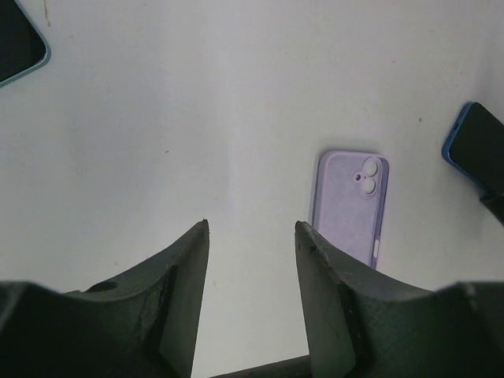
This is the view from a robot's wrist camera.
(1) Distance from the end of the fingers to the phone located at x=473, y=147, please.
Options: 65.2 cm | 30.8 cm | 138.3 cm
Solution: 30.8 cm
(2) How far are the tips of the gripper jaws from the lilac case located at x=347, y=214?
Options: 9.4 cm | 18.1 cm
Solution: 18.1 cm
